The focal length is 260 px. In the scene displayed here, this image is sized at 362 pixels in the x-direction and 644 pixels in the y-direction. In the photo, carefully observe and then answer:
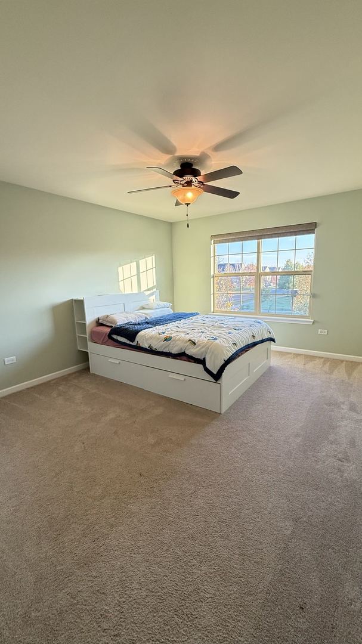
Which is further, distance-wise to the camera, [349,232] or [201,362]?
[349,232]

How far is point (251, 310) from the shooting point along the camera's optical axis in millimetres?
5105

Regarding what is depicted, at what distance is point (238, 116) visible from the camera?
1940 mm

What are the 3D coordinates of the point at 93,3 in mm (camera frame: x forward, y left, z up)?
(1150, 382, 1386)

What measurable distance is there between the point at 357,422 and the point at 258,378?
1217 mm

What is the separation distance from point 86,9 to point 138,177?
1905 millimetres

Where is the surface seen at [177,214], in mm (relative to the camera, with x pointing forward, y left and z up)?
(4938, 67, 2013)

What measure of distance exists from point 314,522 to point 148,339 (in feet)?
7.26

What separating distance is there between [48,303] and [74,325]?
514 mm

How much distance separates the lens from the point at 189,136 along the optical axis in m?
2.16

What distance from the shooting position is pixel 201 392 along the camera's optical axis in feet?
9.12

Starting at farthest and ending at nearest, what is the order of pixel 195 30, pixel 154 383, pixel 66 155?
pixel 154 383 → pixel 66 155 → pixel 195 30

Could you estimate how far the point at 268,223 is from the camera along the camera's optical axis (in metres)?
4.58

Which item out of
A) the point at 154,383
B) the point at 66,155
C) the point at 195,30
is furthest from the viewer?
the point at 154,383

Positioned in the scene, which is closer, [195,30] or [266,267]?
[195,30]

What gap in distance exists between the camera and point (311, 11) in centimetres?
121

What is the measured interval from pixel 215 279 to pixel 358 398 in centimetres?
329

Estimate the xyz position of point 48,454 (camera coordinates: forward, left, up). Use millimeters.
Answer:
(2164, 1085, -1083)

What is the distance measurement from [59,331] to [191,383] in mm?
2191

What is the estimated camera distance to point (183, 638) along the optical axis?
1.04 meters

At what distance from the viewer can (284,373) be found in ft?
12.1

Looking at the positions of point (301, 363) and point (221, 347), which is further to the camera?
point (301, 363)

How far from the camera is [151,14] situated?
120 cm
